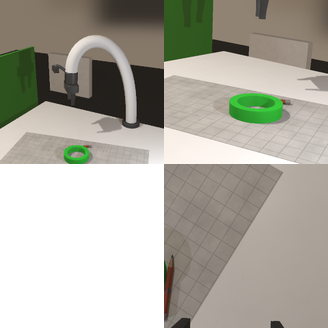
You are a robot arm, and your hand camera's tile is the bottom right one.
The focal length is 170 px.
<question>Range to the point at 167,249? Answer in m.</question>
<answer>0.321 meters</answer>
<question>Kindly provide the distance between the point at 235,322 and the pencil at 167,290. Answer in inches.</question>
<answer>5.3 inches</answer>
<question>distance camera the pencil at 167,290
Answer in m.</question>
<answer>0.308 meters</answer>
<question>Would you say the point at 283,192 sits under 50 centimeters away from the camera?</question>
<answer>Yes</answer>
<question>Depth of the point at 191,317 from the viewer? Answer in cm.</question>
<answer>31.6 centimeters</answer>
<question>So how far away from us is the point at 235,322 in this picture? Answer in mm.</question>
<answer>314 millimeters</answer>
